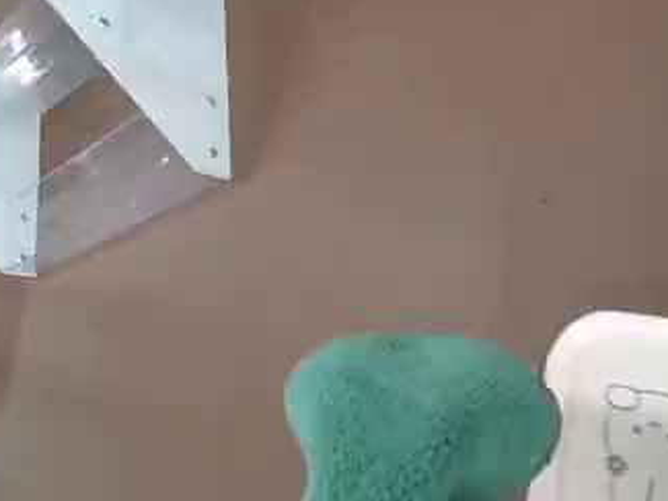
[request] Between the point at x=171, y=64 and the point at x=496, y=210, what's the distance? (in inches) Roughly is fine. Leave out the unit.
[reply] 12
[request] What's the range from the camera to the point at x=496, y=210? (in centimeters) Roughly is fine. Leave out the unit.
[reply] 45
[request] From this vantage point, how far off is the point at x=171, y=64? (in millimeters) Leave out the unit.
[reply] 629
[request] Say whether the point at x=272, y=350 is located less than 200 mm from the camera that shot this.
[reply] no
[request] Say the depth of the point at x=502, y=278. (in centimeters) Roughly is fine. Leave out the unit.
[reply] 44
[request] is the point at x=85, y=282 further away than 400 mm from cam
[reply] yes
